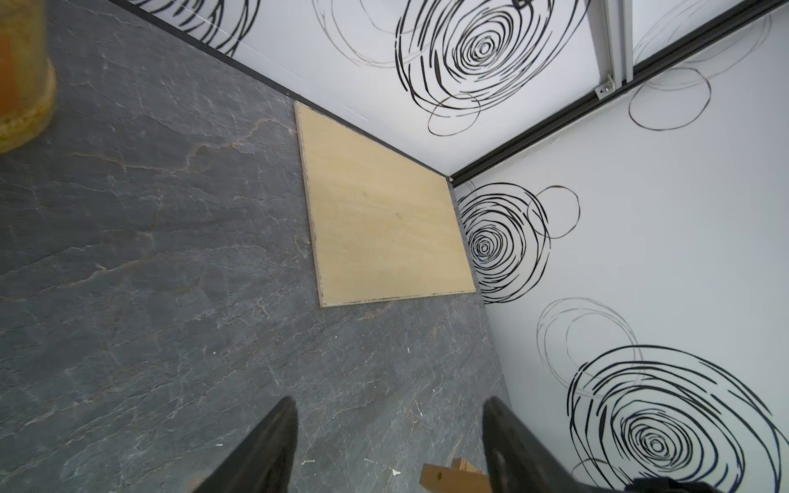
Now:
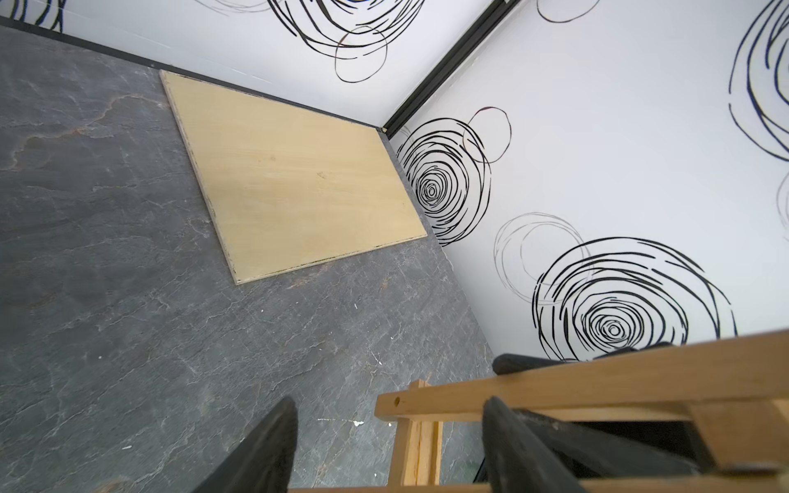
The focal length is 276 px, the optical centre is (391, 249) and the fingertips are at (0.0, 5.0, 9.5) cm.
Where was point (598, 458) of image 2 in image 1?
out of view
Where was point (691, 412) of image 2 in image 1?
out of view
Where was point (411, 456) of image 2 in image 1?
out of view
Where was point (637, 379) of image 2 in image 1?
out of view
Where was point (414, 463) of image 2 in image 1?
out of view
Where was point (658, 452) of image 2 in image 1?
out of view
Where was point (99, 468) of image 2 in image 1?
[197, 459]
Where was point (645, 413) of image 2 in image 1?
out of view
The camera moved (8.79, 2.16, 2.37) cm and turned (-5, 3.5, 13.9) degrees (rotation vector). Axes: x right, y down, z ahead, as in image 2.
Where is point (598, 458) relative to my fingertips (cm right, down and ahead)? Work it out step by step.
Match in image 1: out of view, so can't triangulate
Depth by eye ≈ 11.7 cm
Right of the camera ≈ 8.8 cm
Down from the camera ≈ 8.3 cm
From the fingertips = (right, down, depth) − fingertips = (8.8, 8.3, 11.7) − (0.0, 5.0, 9.5) = (8.8, 3.3, 2.2) cm
Is that point where the fingertips would close? no
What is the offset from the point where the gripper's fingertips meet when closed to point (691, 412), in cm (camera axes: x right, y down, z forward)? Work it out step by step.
Match in image 1: out of view, so can't triangulate
Depth by eye ≈ 9.0 cm
Right of the camera ≈ 9.8 cm
Down from the camera ≈ 5.0 cm
From the fingertips = (right, down, depth) − fingertips = (9.8, 5.0, 9.0) − (0.0, 5.0, 9.5) = (9.8, 0.0, -0.5) cm
Is that point where the fingertips would close? no
